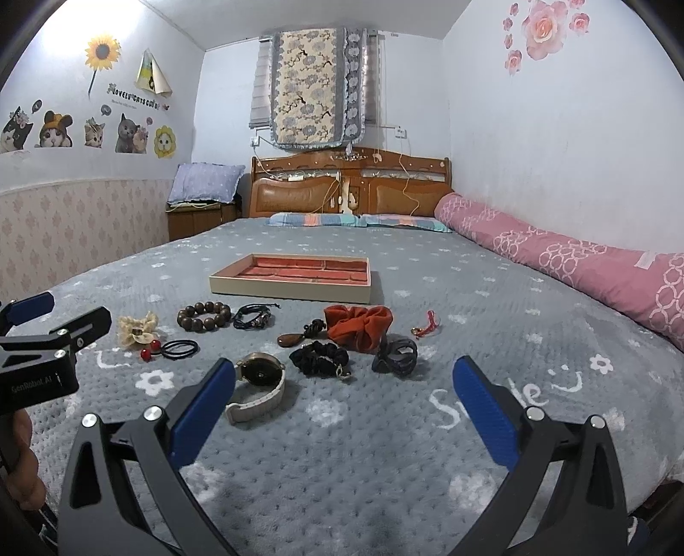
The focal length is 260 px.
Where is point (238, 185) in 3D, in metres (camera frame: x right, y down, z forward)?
(-0.965, -0.882, 2.194)

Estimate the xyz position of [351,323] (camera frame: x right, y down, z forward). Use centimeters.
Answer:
(1.1, 5.4, 33.6)

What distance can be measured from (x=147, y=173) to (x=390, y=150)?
2.088 metres

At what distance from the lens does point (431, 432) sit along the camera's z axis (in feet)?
0.630

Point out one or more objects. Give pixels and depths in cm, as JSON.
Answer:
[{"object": "orange scrunchie", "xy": [360, 325], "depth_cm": 32.8}, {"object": "small red tassel charm", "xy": [430, 327], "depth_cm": 38.3}, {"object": "watch", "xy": [258, 380], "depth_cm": 24.5}]

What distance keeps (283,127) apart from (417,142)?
120.5cm

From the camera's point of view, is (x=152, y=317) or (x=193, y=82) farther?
(x=193, y=82)

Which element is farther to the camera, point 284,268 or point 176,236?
point 176,236

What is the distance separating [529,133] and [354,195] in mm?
1449

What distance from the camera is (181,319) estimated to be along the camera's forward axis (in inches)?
14.15

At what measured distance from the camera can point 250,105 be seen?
2.016 metres

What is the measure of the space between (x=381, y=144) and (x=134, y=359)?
2.350 meters

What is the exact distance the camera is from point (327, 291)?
0.486 meters

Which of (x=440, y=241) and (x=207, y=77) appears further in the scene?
(x=207, y=77)

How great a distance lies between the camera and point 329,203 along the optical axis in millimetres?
2097

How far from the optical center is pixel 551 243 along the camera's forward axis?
0.744 meters

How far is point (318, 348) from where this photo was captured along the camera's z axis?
0.313 meters

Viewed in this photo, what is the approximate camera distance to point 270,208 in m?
2.103
